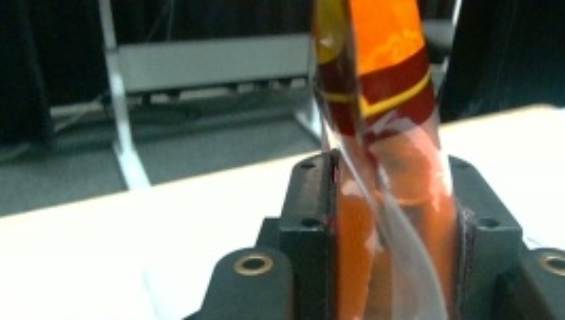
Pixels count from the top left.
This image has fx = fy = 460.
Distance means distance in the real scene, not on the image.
the point at (269,107) → the point at (138,75) length: 0.7 meters.
the point at (494,104) camera distance: 1.5 meters.
line length the point at (494,104) to the point at (195,117): 1.2 meters.
the point at (62,32) distance from viewpoint: 1.7 meters.
the point at (62,26) range from camera: 1.7 meters.
viewer distance to the point at (460,90): 1.5 meters.
the point at (269,107) range from camera: 2.2 meters.
